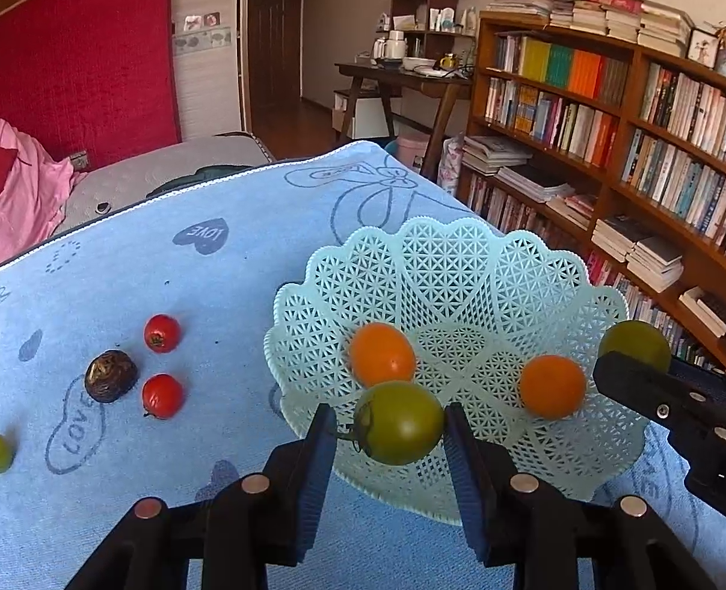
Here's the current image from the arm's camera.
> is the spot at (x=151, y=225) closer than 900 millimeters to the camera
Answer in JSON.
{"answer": true}
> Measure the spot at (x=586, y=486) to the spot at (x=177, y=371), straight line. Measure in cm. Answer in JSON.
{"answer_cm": 25.1}
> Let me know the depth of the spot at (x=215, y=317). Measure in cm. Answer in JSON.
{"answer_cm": 27.2}
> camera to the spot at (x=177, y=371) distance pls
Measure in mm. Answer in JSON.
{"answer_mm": 232}
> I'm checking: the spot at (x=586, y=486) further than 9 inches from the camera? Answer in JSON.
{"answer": false}
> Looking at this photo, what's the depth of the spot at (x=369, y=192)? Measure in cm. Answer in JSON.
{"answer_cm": 42.2}
